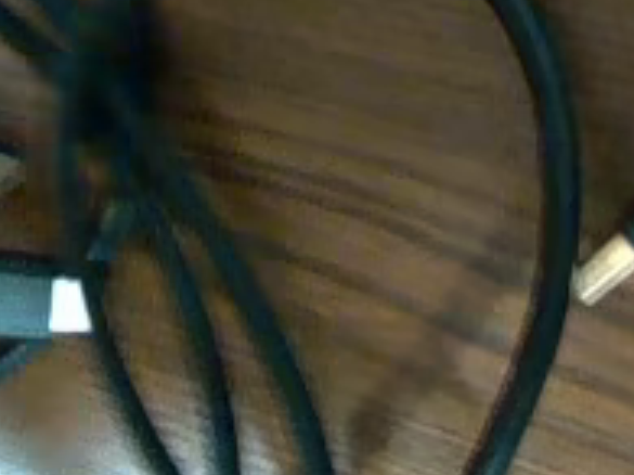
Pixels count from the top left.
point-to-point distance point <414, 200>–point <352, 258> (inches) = 0.6
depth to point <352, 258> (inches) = 7.3
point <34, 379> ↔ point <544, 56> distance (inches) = 5.0
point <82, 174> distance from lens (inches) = 8.3
